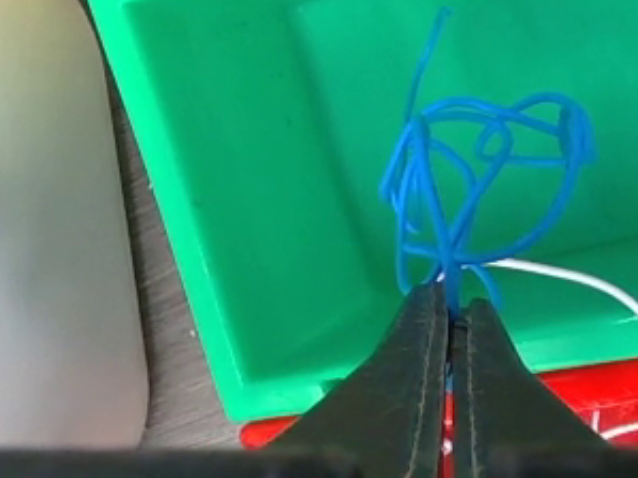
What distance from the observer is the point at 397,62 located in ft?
0.858

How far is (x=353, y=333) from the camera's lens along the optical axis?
245 millimetres

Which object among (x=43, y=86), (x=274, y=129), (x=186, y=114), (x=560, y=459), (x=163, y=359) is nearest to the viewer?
(x=560, y=459)

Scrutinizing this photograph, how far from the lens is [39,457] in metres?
0.037

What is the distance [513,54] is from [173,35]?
97 millimetres

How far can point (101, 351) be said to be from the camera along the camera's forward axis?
30.2 cm

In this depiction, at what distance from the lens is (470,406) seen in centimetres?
9.1

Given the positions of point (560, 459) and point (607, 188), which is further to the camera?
point (607, 188)

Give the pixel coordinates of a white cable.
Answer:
(636,308)

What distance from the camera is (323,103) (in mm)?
276

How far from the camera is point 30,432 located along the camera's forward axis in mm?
271

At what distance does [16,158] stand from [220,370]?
95 mm

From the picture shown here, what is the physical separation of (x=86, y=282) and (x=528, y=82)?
6.27 inches

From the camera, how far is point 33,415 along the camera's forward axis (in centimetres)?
27.2

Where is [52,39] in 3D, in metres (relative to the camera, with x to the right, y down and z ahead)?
(-0.084, -0.064, 0.283)

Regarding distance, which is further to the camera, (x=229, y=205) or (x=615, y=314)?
(x=229, y=205)

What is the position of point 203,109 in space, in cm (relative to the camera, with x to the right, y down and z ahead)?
(-3.0, -3.4, 22.8)

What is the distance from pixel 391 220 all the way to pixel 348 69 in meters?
0.051
